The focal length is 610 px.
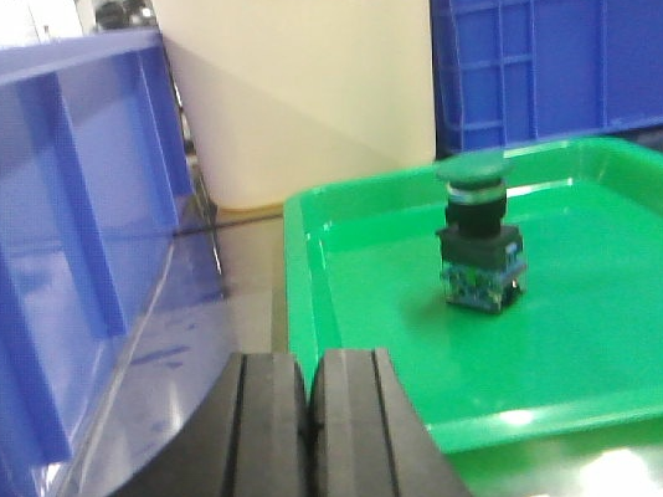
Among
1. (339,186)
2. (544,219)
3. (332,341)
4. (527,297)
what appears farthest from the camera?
(339,186)

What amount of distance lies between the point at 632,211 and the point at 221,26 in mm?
334

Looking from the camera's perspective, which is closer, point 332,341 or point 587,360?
point 587,360

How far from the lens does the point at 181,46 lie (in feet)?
1.642

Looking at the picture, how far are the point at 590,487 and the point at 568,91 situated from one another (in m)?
0.457

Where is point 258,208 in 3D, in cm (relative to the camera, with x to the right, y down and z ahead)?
(-6.6, -3.7, 55.4)

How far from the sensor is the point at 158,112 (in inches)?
20.34

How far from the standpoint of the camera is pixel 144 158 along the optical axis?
0.454 m

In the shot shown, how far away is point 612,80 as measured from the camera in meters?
0.574

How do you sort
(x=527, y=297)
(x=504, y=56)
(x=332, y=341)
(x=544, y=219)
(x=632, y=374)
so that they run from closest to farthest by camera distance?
(x=632, y=374) → (x=332, y=341) → (x=527, y=297) → (x=544, y=219) → (x=504, y=56)

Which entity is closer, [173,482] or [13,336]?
[173,482]

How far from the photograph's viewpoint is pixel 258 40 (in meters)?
0.496

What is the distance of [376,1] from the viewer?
498 mm

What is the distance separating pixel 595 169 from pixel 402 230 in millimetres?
157

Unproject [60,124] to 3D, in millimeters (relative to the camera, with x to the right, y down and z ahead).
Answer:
(-129, -59, 286)

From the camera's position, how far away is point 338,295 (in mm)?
365

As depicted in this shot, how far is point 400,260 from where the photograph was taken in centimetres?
40.0

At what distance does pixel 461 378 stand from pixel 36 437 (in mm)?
174

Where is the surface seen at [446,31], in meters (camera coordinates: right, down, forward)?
(0.103, -0.196, 0.557)

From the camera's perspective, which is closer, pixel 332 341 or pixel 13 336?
pixel 13 336

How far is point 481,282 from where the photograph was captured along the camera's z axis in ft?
1.023

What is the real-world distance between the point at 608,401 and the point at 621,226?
8.37 inches

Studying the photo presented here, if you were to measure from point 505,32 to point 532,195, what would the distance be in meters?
0.171
